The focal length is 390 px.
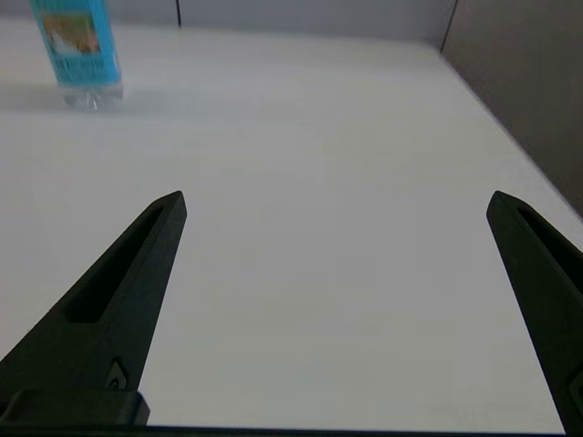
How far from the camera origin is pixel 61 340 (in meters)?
0.073

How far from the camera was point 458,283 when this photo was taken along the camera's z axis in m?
0.244

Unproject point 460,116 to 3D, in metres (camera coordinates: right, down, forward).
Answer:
(0.176, -0.106, 0.404)

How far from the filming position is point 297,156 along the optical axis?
1.086 ft

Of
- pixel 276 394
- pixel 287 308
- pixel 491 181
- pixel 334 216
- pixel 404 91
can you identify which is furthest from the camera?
pixel 404 91

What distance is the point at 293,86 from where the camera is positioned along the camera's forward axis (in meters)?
0.426

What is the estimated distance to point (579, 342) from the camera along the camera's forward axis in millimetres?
80

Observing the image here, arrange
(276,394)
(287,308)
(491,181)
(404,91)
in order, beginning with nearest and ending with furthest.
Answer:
(276,394)
(287,308)
(491,181)
(404,91)

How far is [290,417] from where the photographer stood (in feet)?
0.603

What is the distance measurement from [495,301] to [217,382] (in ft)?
0.556

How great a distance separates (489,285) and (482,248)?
0.033 meters

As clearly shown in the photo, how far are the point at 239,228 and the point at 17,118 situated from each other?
0.247 metres

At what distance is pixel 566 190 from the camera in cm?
73.7

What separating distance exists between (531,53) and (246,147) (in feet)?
1.677

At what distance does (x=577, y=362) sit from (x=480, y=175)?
27.8 cm

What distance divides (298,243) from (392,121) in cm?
19.3

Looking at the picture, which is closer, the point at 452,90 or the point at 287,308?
the point at 287,308

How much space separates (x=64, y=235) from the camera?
0.849 feet

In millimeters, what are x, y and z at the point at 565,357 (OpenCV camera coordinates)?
(60, 31, 85)

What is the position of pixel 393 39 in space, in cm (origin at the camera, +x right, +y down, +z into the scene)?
(14.6, -25.6, 55.5)

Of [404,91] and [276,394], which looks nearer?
[276,394]

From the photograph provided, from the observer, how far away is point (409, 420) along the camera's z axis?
185 mm

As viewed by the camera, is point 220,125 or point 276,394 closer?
point 276,394
